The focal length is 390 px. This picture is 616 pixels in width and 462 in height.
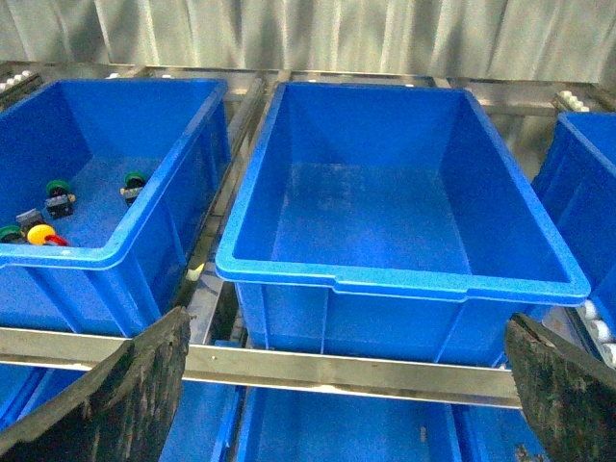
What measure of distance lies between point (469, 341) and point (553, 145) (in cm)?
44.9

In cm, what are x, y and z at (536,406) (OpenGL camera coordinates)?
(5.3, -3.9, -8.7)

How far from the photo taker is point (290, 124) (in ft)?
2.55

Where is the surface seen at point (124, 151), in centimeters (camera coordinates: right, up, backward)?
(-39.3, 18.2, -82.2)

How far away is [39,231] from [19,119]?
0.23m

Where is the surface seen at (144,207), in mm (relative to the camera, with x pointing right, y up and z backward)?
(-176, 31, -415)

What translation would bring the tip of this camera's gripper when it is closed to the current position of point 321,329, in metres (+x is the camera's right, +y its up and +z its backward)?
(0.007, -0.082, -0.323)

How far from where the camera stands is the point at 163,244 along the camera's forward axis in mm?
484

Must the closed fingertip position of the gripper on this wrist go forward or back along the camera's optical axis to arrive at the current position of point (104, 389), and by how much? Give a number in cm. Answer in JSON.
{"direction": "back", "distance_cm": 3.2}

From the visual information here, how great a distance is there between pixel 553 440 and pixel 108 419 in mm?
91

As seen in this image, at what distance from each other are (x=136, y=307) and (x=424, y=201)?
522 mm

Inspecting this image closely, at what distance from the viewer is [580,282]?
0.34 meters

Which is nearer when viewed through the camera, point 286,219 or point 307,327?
point 307,327

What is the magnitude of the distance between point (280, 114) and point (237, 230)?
0.33 meters

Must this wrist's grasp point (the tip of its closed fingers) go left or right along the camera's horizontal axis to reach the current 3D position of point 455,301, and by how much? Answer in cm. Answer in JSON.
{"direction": "right", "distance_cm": 13.2}

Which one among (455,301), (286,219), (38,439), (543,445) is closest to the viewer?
(38,439)

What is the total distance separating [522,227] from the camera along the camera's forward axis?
0.45 meters

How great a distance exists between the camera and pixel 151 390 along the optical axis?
0.08 meters

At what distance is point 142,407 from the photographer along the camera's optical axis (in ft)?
0.26

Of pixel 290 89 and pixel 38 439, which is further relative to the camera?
pixel 290 89

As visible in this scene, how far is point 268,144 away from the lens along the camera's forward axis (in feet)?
1.85

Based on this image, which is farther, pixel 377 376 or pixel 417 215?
pixel 417 215

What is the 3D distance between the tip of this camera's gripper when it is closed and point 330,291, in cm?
27.8

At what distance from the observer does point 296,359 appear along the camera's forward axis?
431mm

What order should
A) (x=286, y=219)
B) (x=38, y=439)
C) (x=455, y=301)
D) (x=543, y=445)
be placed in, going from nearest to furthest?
(x=38, y=439) < (x=543, y=445) < (x=455, y=301) < (x=286, y=219)

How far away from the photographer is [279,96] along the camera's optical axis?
2.255 ft

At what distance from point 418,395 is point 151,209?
14.57 inches
